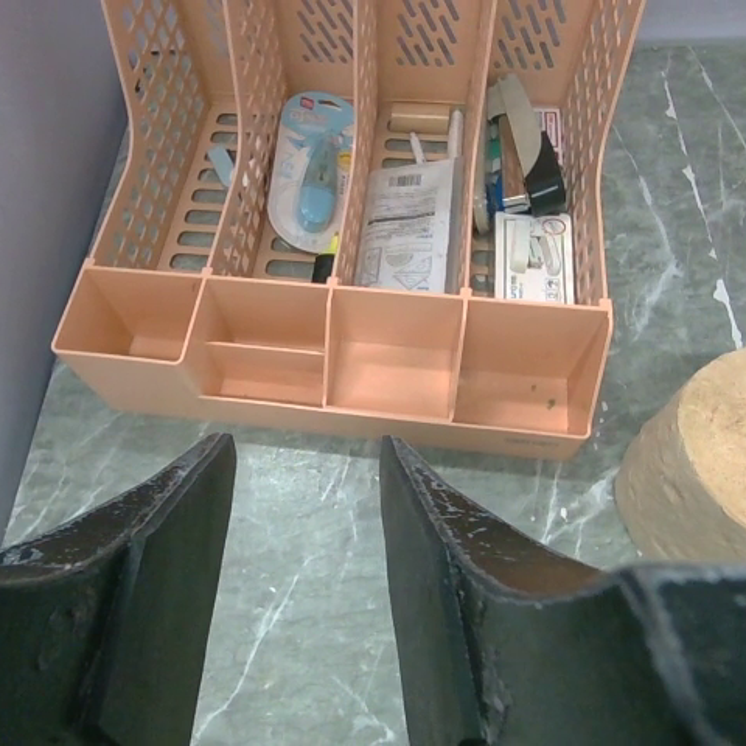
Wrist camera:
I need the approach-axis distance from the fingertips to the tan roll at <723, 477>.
6.6 centimetres.
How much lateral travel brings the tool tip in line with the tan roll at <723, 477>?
18.2 centimetres right.
